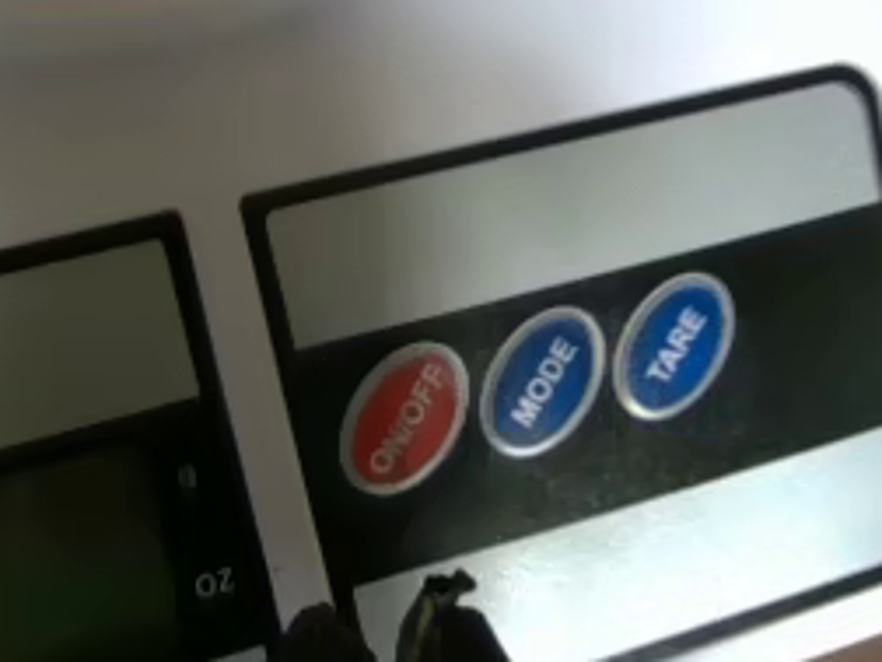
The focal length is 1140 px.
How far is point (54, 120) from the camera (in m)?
0.101
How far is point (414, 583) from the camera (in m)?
0.111
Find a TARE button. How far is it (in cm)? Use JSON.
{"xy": [677, 341], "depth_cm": 11.6}
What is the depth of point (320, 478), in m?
0.108
